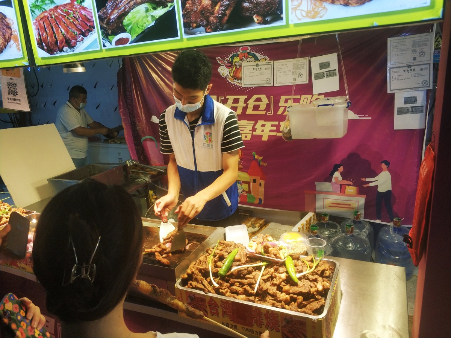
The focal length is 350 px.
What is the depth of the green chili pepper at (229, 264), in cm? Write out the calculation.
Edges: (236, 248), (220, 277)
Real size: about 12.7 cm
Apparent size = sqrt((236 - 220)^2 + (277 - 248)^2) = 33 px
Distance from the camera = focal length * real size / apparent size = 350 * 12.7 / 33 = 134.7 cm
